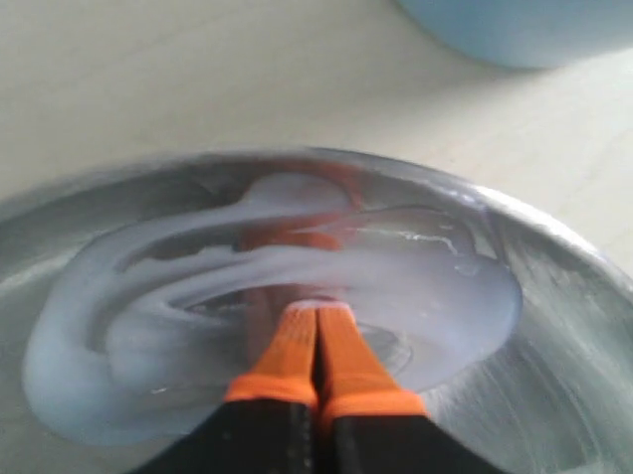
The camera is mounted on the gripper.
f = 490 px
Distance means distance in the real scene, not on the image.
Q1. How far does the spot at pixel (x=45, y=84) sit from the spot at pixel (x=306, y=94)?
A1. 2.3 inches

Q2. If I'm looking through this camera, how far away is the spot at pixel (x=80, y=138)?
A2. 4.4 inches

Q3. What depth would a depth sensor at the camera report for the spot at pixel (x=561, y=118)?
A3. 4.8 inches

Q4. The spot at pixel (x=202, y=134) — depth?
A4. 4.5 inches

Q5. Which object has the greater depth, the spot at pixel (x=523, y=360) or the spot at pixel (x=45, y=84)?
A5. The spot at pixel (x=523, y=360)

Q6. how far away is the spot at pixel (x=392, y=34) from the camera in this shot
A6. 4.5 inches

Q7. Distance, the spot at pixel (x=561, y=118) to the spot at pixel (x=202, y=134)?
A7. 3.5 inches

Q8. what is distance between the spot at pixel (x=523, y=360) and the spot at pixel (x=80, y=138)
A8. 4.8 inches

